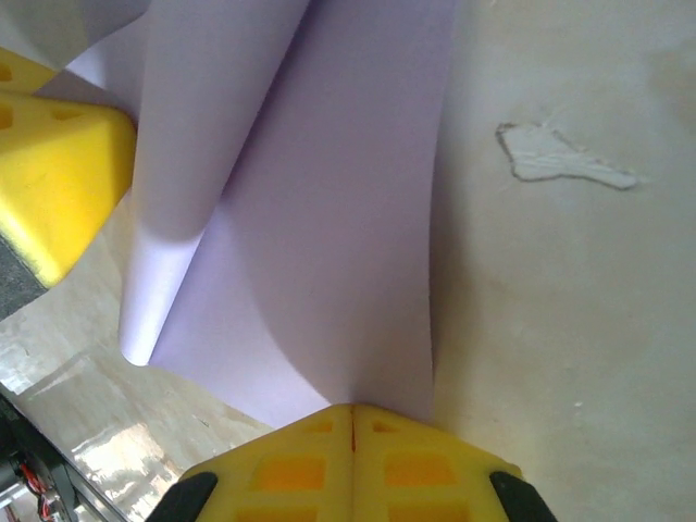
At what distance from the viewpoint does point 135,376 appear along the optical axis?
0.547 feet

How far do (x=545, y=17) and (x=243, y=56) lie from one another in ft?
0.140

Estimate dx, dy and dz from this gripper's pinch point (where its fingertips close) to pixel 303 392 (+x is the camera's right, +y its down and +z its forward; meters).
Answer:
(-0.011, -0.005, 0.008)

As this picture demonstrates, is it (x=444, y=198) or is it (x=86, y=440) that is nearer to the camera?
(x=444, y=198)

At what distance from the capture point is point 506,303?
0.209 feet

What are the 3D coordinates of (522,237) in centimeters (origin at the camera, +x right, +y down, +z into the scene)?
(2.4, -0.4, 5.9)

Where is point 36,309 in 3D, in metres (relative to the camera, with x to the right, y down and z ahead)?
(-0.163, 0.023, 0.222)

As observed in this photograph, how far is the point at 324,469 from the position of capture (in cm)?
6.6

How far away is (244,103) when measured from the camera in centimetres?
7.3

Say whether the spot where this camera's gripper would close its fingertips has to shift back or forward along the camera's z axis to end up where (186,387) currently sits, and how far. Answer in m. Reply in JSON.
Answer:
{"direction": "forward", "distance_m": 0.048}

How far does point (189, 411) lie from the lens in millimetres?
146

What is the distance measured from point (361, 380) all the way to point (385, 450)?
0.063 feet

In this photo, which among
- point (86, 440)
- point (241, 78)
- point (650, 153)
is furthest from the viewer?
point (86, 440)

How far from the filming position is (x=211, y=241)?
0.335 ft

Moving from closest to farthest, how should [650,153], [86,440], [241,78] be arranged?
[650,153], [241,78], [86,440]

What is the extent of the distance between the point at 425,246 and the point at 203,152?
0.144 feet

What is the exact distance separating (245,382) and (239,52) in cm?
8.2

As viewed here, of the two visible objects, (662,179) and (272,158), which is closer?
(662,179)

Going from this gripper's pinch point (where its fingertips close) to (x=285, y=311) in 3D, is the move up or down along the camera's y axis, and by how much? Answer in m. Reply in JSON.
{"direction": "up", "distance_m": 0.025}

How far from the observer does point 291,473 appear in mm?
70

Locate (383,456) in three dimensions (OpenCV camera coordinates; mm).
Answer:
(6, 31, 69)

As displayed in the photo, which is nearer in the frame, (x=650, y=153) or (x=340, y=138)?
(x=650, y=153)

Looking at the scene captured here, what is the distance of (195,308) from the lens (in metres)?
0.117

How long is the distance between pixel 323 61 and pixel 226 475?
6.6 centimetres

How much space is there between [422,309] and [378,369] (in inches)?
0.71

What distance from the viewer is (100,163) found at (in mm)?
94

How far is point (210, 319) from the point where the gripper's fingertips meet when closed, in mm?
48
